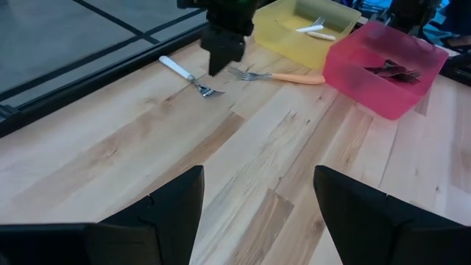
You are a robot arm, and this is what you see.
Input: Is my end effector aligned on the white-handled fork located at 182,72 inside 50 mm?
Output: no
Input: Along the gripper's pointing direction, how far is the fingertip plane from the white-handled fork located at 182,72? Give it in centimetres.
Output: 36.1 cm
